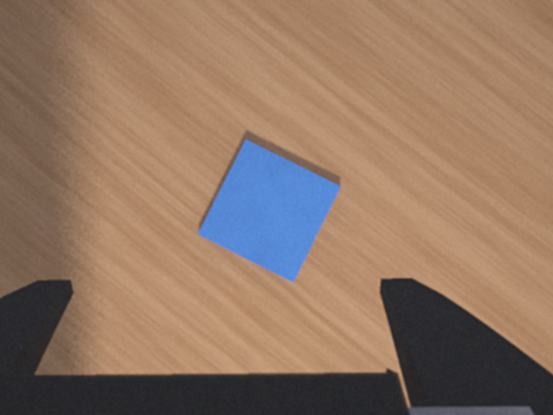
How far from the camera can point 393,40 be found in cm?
31.7

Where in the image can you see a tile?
(269, 210)

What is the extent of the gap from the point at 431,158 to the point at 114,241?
0.662ft

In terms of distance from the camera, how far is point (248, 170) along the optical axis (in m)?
0.310

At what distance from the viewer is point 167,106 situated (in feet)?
1.040

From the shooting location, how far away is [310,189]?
309 millimetres

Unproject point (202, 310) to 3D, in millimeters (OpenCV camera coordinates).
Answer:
(-45, 63, 311)

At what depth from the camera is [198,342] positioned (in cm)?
31.0

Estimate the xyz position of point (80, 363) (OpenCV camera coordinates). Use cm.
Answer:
(-12.0, 9.5, 31.1)

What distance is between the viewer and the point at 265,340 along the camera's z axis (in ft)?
1.016

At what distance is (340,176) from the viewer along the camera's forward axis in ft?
1.028

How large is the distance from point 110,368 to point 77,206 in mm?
101

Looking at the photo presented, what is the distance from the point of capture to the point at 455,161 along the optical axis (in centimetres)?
31.3

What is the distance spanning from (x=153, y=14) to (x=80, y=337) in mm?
205

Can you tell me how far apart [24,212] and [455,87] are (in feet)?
0.912
